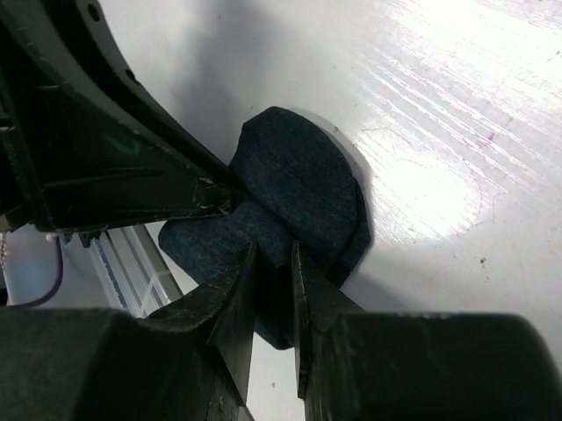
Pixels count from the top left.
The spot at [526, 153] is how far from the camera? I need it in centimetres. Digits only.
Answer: 9.9
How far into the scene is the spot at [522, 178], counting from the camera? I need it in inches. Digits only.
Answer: 4.0
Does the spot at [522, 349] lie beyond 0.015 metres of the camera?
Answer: Yes
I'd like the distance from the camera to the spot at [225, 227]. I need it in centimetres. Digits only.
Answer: 15.8
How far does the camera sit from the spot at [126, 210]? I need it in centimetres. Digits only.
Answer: 16.4
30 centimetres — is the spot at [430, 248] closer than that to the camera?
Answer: Yes
